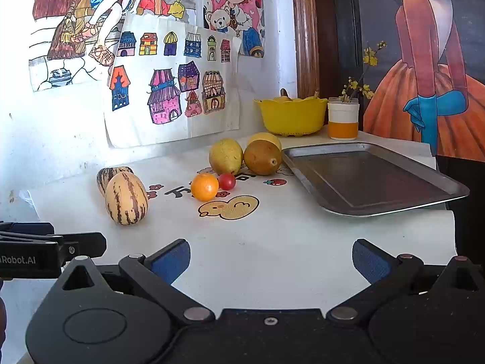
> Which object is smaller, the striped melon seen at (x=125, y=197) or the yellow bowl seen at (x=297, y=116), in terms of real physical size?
The striped melon.
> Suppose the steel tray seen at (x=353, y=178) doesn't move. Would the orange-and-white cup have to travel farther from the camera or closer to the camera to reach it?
Closer.
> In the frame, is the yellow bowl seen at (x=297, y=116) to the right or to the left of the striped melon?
Right.
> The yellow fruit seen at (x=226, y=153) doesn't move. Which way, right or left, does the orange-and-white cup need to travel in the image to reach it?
Left.
